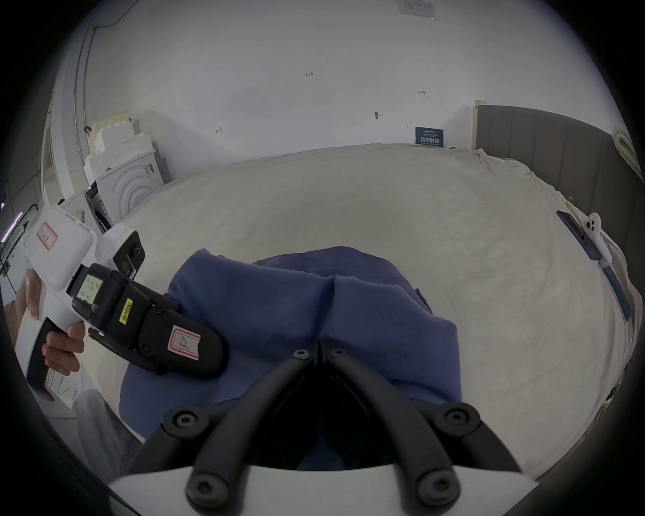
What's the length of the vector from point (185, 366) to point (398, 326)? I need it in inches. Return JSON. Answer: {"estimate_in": 5.0}
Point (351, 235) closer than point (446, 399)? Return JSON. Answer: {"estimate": false}
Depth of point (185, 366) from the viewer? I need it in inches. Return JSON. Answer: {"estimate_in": 3.2}
